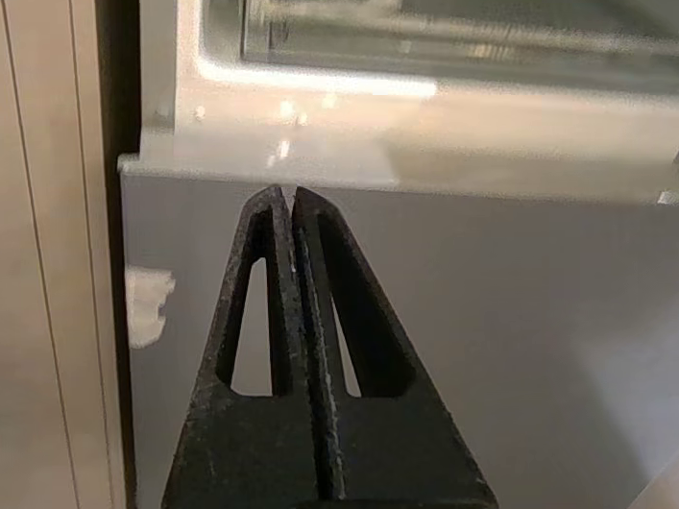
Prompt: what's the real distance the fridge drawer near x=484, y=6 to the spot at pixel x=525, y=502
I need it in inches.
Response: 23.2

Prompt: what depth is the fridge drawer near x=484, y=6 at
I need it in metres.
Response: 0.497

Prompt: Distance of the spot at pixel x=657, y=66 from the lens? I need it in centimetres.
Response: 55.5

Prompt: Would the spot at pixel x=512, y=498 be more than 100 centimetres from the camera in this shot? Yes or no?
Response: No

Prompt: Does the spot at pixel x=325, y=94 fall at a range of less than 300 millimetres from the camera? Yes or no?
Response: No

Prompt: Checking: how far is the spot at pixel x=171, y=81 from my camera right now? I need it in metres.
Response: 0.473

